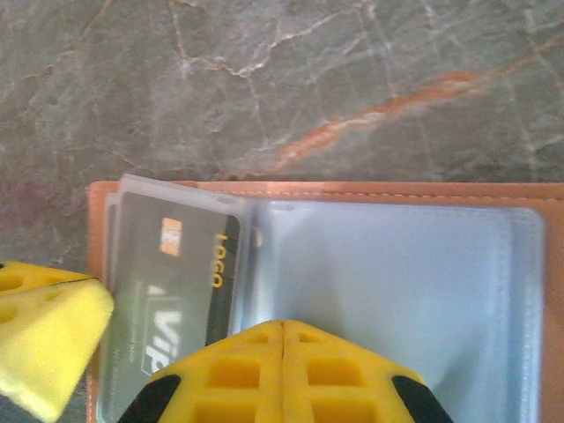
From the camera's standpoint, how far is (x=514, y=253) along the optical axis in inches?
2.76

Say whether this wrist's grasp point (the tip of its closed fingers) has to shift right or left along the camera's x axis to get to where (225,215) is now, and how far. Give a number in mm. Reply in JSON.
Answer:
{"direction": "left", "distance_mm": 18}

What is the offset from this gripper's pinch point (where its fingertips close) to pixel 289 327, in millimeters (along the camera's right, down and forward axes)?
(1, -6, -8)

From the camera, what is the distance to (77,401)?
0.507 feet

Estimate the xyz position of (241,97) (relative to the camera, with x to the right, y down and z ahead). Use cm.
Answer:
(-1.3, -3.4, 10.5)

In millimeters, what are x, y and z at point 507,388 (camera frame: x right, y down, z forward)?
(46, 37, 71)

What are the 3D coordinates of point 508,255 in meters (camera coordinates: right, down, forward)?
(0.046, 0.010, 0.070)

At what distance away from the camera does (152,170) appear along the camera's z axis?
4.96 inches

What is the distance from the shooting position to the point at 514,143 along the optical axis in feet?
0.236

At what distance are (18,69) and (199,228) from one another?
0.148 meters

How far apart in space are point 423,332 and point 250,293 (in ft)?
0.154

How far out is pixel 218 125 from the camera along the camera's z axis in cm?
11.0

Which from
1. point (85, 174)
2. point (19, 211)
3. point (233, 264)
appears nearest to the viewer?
point (233, 264)

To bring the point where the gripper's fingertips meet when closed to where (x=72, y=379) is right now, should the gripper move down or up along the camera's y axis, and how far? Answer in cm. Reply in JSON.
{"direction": "down", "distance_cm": 1.8}

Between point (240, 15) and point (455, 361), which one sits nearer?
point (455, 361)

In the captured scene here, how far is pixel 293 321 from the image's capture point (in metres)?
0.089

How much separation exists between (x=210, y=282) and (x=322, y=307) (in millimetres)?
34

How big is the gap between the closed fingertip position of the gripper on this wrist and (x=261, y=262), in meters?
0.022

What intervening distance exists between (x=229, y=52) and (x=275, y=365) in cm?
9.0

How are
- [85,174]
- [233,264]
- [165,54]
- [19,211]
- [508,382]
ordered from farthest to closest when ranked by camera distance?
[19,211], [85,174], [165,54], [233,264], [508,382]

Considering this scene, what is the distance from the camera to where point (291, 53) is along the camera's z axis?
0.318ft

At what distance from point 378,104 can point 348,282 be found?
0.045 m

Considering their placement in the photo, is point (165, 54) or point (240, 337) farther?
point (165, 54)

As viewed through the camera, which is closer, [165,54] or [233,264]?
[233,264]

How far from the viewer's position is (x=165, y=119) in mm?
122

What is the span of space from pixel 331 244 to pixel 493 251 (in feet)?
0.118

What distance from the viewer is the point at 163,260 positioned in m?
0.111
